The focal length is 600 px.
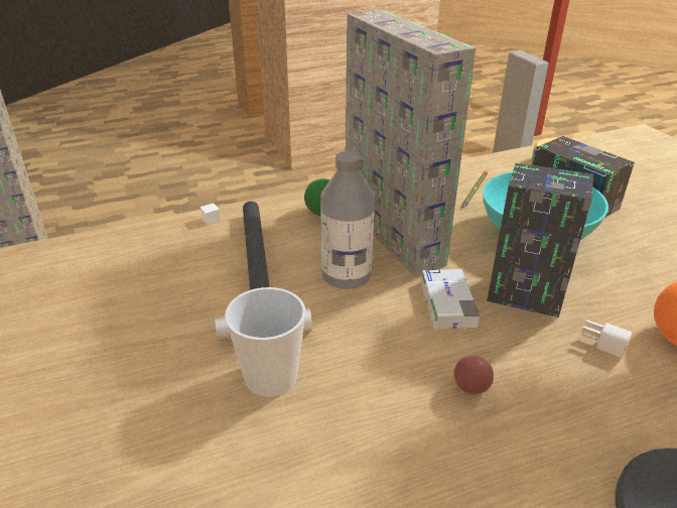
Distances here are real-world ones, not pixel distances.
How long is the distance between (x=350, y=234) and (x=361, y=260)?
0.045m

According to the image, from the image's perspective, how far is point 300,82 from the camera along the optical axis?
7.594 feet

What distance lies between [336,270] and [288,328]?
14.5 centimetres

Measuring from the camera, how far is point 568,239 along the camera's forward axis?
676 mm

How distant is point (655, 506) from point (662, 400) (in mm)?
145

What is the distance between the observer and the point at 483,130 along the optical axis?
2847 mm

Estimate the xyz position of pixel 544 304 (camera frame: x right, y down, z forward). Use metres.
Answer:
(0.245, 0.061, 0.732)

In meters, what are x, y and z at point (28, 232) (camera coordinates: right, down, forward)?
(-0.885, -0.062, 1.680)

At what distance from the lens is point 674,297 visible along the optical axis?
0.670 m

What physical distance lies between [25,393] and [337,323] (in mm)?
352

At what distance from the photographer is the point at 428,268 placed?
807mm

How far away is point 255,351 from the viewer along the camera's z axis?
57.7 cm

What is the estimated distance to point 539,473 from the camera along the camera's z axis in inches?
21.96

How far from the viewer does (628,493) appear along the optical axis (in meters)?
0.527
